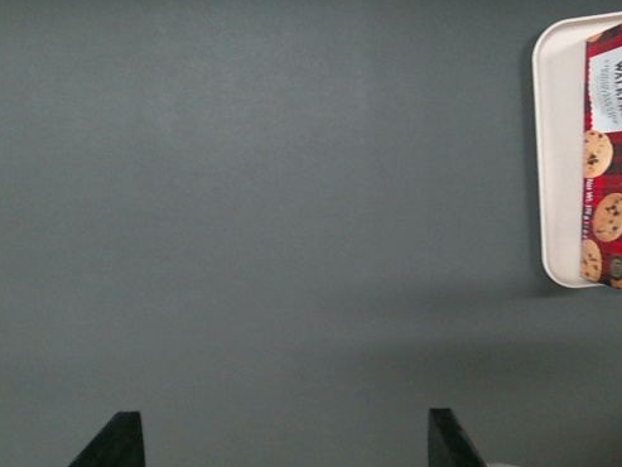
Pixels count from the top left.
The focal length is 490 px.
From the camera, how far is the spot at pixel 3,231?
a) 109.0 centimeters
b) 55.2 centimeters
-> b
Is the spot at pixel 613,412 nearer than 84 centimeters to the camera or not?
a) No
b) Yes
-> b
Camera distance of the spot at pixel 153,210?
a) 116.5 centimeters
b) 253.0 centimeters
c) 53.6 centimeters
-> c
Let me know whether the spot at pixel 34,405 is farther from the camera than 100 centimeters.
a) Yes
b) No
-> b
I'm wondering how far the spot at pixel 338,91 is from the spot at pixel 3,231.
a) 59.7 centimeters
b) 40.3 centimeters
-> b
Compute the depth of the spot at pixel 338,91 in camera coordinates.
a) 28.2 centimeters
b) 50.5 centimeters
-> b
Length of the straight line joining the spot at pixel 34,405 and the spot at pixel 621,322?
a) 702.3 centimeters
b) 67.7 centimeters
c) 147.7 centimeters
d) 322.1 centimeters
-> b
